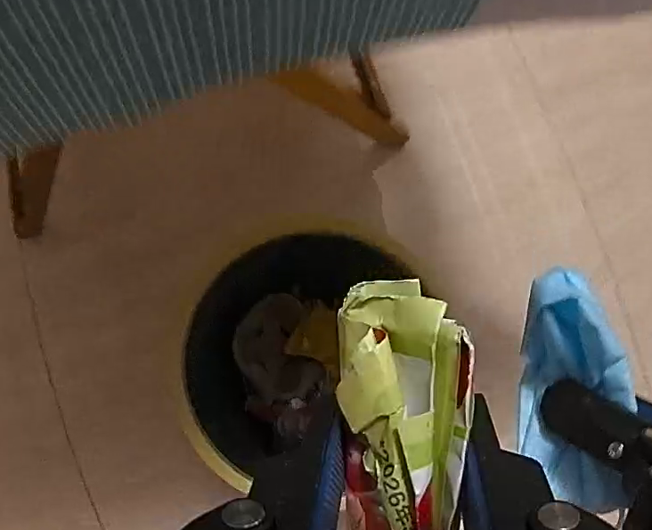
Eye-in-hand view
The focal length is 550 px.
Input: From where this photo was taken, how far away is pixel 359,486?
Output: 100 millimeters
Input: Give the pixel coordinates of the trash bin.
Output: 216,436
